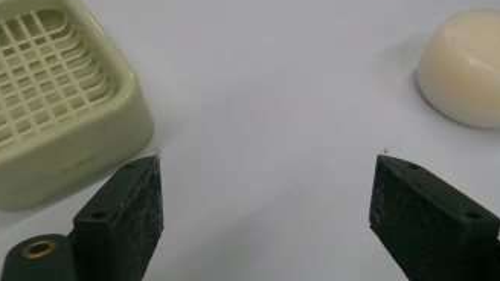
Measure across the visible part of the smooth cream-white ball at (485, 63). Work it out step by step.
Real size ~ 6.6 cm
Edges: (485, 9), (485, 127)
Apparent size = 127 - 9 = 118 px
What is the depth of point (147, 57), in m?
0.21
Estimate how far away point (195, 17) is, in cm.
23.3
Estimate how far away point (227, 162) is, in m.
0.17
